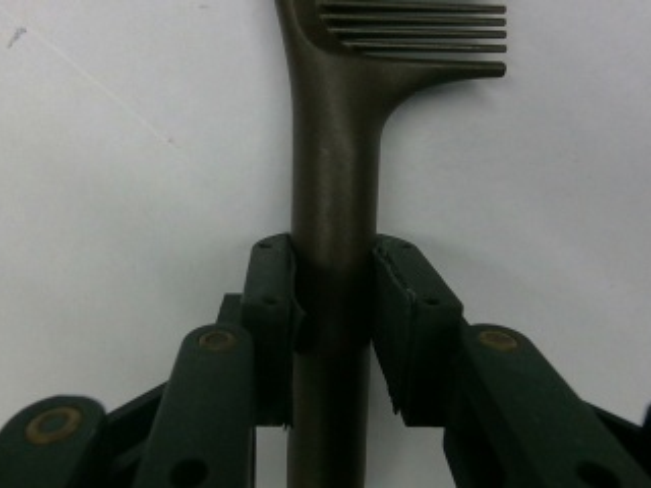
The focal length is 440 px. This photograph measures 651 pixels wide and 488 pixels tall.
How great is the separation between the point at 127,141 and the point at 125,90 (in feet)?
0.04

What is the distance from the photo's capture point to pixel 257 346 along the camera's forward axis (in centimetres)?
6.9

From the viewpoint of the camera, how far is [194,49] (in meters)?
0.10

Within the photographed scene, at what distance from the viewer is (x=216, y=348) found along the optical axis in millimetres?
64

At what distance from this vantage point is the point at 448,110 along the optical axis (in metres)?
0.10

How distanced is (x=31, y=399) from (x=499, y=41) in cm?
14.3

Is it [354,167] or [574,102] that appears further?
[574,102]

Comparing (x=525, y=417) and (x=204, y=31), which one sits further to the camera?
(x=204, y=31)

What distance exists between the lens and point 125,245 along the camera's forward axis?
0.344 ft

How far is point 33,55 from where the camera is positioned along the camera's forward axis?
3.73 inches

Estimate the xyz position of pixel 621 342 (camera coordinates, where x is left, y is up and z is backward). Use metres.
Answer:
(-0.075, -0.025, -0.117)

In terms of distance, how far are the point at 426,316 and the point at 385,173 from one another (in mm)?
45

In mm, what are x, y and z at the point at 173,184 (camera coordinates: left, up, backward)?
(36, 14, -102)

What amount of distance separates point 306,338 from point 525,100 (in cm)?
7.3

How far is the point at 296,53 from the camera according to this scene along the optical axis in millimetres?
78

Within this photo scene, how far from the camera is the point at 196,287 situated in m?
0.11

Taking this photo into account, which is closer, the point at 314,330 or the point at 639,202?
the point at 314,330

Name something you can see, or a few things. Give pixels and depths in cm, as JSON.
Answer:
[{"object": "comb", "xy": [334, 153], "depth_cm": 8.0}]
